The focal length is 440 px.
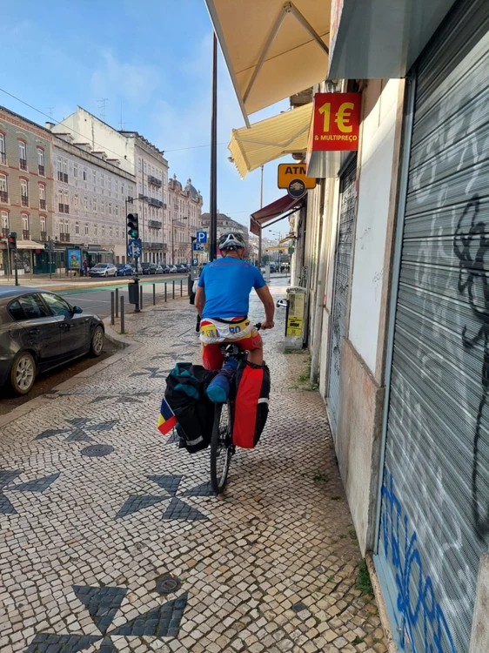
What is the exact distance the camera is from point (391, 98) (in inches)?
99.7

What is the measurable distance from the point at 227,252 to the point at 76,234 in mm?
50219

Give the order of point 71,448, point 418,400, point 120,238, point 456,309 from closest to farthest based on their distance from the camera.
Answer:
point 456,309 < point 418,400 < point 71,448 < point 120,238

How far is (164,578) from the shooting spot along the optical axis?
2555 mm

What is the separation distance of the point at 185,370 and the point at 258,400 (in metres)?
0.62

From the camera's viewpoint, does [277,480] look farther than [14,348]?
No

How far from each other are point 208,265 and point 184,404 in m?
1.30

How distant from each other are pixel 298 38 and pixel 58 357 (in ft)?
18.5

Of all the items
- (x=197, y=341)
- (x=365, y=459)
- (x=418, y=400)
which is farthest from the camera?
(x=197, y=341)

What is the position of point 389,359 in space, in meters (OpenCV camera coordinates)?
(0.77, 0.17, 2.35)

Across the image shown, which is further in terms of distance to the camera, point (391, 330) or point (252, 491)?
point (252, 491)

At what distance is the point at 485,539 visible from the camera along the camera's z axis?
3.92 feet

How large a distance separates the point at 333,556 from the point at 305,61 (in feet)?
18.1

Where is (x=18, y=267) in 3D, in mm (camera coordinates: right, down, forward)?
(-19779, -5145, 38969)

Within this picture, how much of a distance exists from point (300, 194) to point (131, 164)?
59785 mm

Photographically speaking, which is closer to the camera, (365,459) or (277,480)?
(365,459)

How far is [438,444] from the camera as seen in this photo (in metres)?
1.58

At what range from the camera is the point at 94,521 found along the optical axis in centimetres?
310

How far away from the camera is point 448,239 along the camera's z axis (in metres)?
1.57

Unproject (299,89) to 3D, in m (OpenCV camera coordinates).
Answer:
(0.79, -3.40, 6.38)

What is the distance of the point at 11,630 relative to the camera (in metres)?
2.20

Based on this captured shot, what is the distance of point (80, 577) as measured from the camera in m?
2.57

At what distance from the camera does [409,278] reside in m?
2.05
